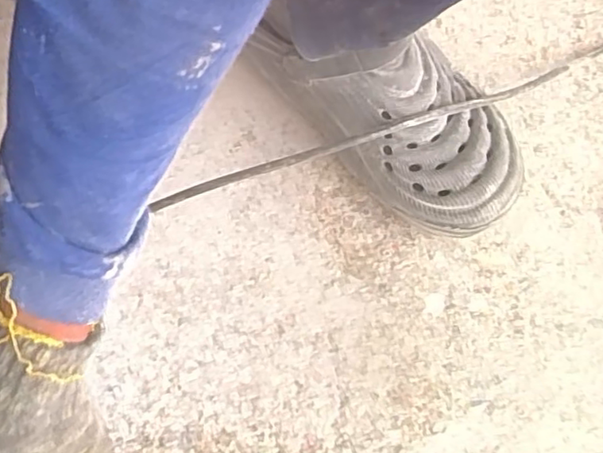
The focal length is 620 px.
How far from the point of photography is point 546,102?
54.4cm

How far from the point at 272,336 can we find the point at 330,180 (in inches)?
5.40

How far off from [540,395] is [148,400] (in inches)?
10.95

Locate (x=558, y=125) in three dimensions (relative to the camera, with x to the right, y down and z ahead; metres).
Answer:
(0.229, -0.089, 0.537)

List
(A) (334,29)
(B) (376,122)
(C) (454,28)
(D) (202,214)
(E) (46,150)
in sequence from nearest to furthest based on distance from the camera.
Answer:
(E) (46,150)
(A) (334,29)
(B) (376,122)
(D) (202,214)
(C) (454,28)

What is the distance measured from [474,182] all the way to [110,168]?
0.27 metres

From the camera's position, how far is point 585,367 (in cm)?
45.4

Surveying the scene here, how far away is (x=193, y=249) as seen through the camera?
49.0cm

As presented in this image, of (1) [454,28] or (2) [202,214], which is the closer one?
(2) [202,214]

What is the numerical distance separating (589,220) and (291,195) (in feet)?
0.81

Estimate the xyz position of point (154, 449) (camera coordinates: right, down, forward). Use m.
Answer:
(-0.099, 0.150, 0.438)

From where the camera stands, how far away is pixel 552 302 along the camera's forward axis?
472 mm

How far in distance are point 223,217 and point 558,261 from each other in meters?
0.27

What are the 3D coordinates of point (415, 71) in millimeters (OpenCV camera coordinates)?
(86, -116, 455)

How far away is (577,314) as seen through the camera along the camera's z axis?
0.47 metres

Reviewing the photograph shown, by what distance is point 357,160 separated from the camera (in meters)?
0.49

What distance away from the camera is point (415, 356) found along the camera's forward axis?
46.0 centimetres

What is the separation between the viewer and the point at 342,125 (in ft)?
1.55

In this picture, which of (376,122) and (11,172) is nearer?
(11,172)

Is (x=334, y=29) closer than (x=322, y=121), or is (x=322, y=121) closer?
(x=334, y=29)

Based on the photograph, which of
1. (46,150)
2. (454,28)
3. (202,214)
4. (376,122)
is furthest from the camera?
(454,28)

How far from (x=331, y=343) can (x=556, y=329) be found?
169mm

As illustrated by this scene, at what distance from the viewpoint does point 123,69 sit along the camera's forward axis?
9.42 inches
